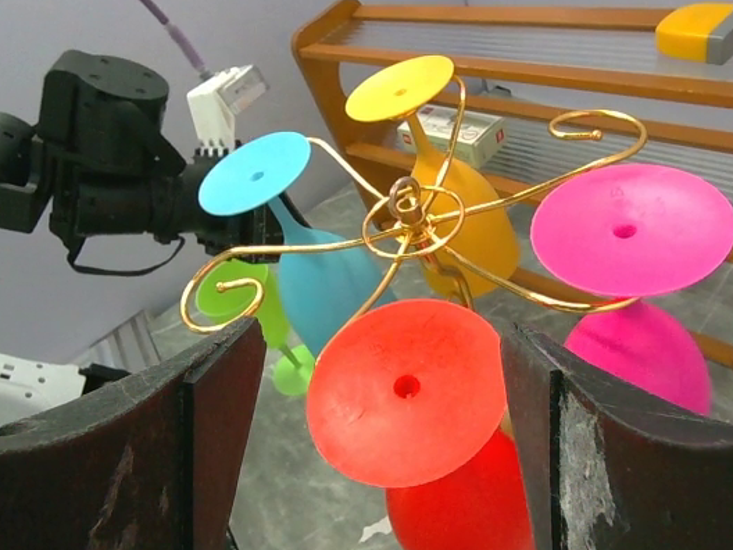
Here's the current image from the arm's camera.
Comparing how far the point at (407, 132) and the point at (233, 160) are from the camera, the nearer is the point at (233, 160).
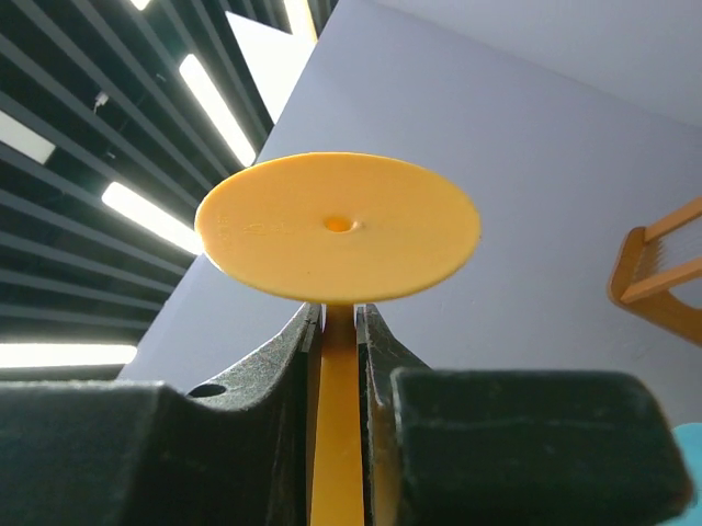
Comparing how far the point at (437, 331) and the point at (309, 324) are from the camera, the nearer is the point at (309, 324).
